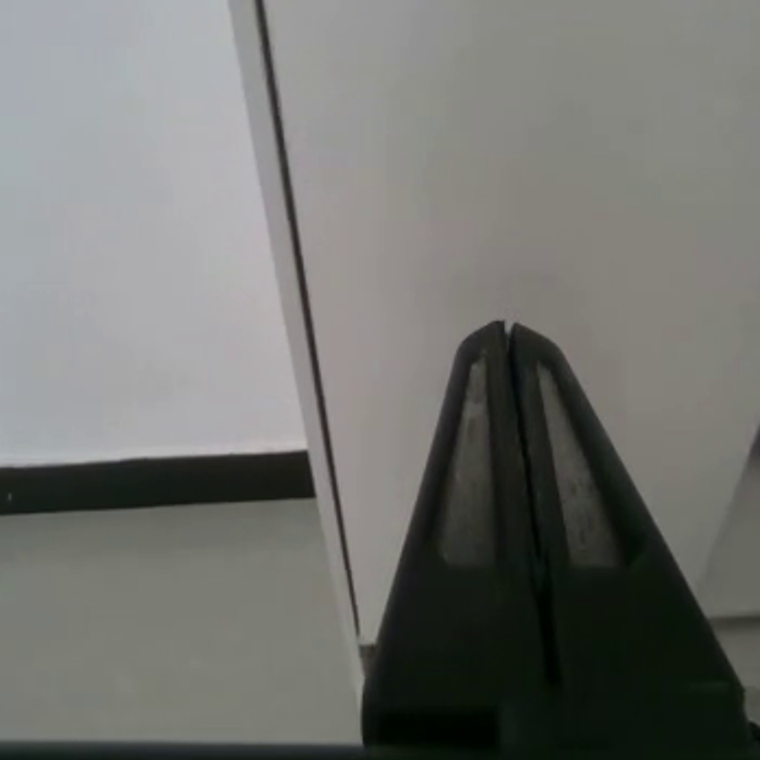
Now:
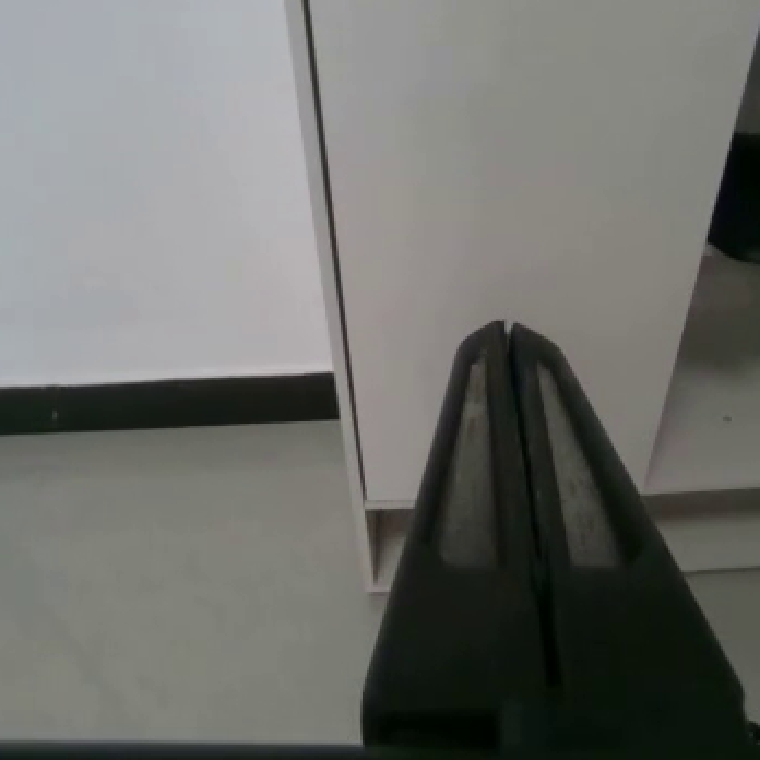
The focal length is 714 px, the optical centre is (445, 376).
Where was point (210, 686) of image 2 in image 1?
out of view
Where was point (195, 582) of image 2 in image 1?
[158, 708]
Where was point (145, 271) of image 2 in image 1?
[104, 345]
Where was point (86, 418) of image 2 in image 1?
[42, 501]
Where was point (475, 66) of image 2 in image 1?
[491, 159]
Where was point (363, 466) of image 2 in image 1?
[349, 607]
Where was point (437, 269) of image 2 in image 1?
[440, 399]
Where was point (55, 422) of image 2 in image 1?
[7, 506]
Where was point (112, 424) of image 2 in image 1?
[72, 508]
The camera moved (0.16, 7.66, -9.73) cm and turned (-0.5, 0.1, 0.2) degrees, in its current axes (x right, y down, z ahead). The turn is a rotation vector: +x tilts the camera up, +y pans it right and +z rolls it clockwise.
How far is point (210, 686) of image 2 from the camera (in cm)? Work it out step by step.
In image 1: out of view, so can't triangulate
Depth by eye ≈ 63.7 cm
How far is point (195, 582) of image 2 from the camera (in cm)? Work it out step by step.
In image 1: (158, 708)
Lens distortion: small
Corrected for the turn = (158, 708) rotated by (0.5, -0.1, -0.2) degrees = (159, 702)
Parallax in y = 702 − 582 = 120 px
Pixels from centre = 702 − 376 = 326 px
Depth = (focal length × move down − pixels from centre × move ahead) ÷ parallax = (714 × 7.66 − 326 × (-9.73)) ÷ 120 = (5469.24 − (-3171.98)) ÷ 120 = 8641.22 ÷ 120 = 72.0 cm
